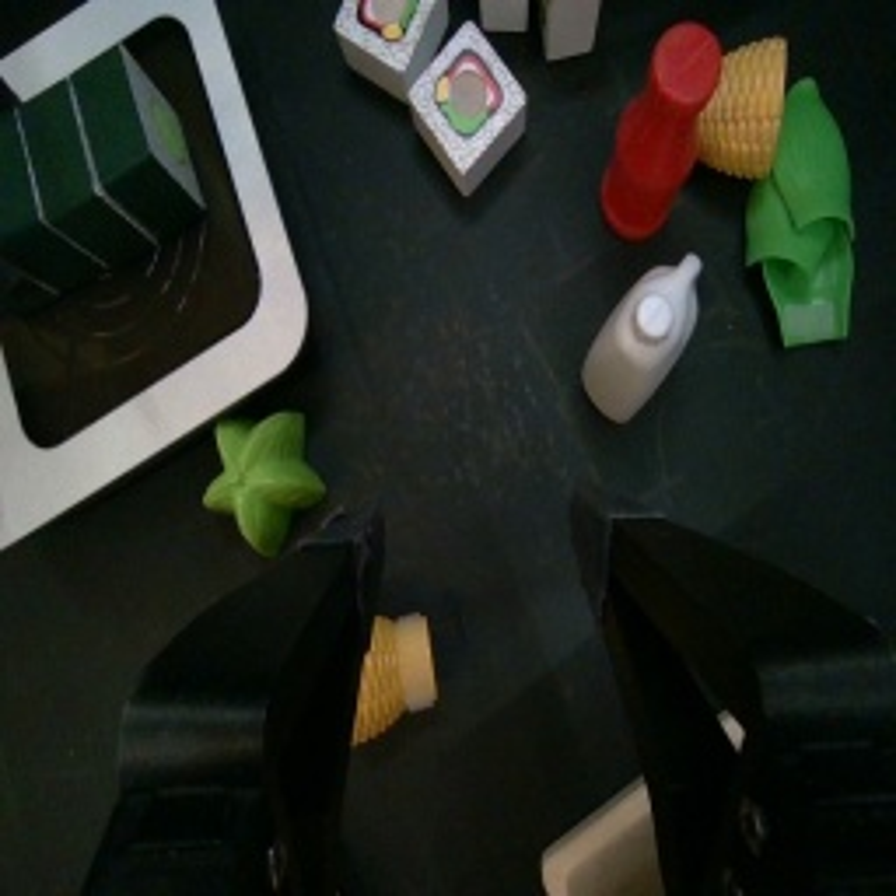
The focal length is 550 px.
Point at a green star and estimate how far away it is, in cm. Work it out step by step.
Location: (257, 481)
Endpoints: (211, 484), (323, 484)
Size in the image = 323 - 211 = 112 px
True size ≈ 4.4 cm
Depth = focal length · true size / size in the image = 550 · 4.4 / 112 = 21.6 cm
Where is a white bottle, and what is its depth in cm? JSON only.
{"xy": [642, 341], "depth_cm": 17.5}
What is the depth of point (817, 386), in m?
0.23
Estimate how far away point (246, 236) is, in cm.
23.2
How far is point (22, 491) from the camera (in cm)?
22.7
